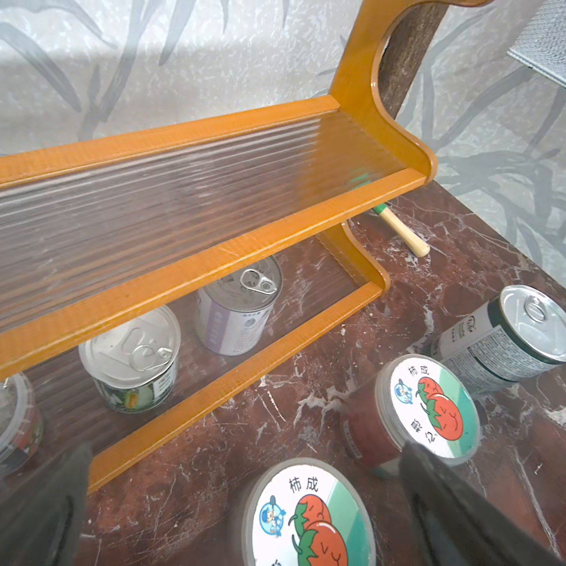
* **lateral gap to the taller labelled tin at [519, 337] (centimetres; positive means left):** -24
* **the taller labelled tin at [519, 337] observed depth (centimetres):** 28
